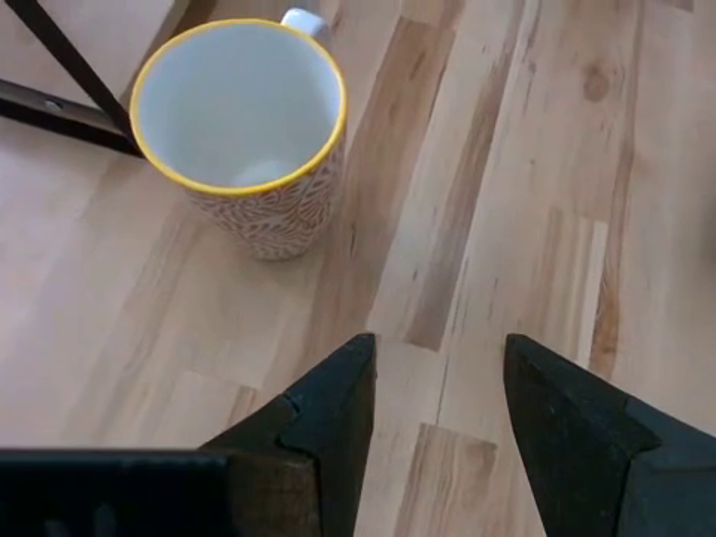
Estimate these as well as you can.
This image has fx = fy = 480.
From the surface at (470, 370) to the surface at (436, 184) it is twelve centimetres.
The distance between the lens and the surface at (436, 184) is thirty-one centimetres.
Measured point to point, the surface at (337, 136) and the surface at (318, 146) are eight centimetres apart.
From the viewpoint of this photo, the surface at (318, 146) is twenty-seven centimetres away.
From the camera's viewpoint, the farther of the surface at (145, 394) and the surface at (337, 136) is the surface at (145, 394).
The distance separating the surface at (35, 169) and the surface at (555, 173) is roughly thirty-three centimetres.
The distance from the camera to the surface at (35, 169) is thirty-one centimetres.
